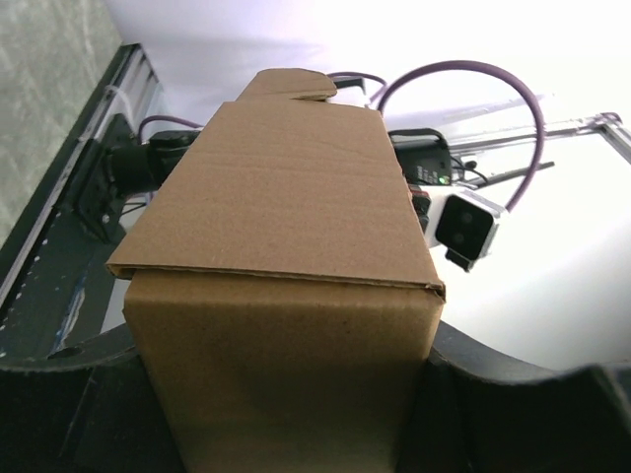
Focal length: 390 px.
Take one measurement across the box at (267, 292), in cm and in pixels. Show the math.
Physical size ≈ 5.7 cm
Endpoints: (135, 341), (422, 236)
Apparent size = √((422 − 135)² + (341 − 236)²) = 306 px
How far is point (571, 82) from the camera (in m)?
0.822
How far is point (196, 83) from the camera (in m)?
0.734
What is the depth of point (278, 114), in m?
0.125
